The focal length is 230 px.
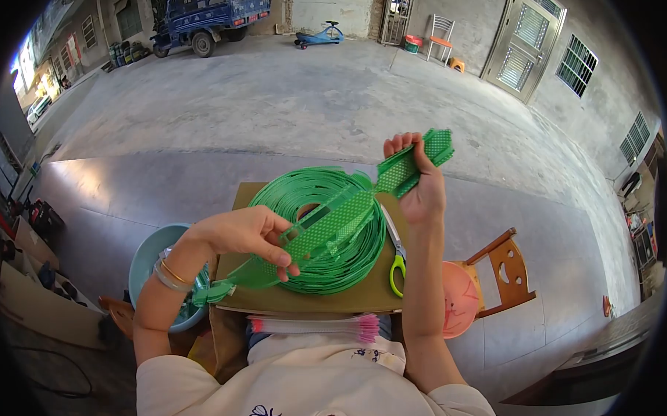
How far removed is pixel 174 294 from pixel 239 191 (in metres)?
0.405

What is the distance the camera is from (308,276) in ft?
1.321

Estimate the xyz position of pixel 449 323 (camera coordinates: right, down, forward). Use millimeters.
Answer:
(383, 377, 595)

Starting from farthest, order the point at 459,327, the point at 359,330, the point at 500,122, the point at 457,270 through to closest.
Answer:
the point at 500,122
the point at 457,270
the point at 459,327
the point at 359,330

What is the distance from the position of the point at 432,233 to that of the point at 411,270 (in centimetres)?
6.5

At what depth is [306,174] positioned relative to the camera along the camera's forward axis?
1.846 feet

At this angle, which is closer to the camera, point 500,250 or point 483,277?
point 500,250

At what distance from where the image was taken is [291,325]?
0.375 metres

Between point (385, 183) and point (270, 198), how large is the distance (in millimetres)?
317

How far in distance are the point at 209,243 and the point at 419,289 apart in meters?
0.277

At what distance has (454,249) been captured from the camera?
1077 mm

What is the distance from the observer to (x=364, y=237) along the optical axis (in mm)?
467

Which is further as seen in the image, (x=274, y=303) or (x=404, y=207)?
(x=274, y=303)

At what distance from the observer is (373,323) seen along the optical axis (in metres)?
0.400

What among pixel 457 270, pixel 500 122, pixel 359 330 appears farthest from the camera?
pixel 500 122

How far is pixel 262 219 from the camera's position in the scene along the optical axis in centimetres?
24.9

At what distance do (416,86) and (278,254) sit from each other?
256.7cm

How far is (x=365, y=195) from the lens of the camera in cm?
26.5

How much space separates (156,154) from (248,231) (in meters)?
1.653

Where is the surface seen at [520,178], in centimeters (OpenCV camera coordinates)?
(169.9, -26.6, 150.6)

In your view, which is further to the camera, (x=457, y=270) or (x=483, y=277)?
(x=483, y=277)

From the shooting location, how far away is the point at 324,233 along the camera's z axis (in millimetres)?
259

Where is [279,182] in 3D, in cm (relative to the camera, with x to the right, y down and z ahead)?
(-13.2, -6.3, 54.1)
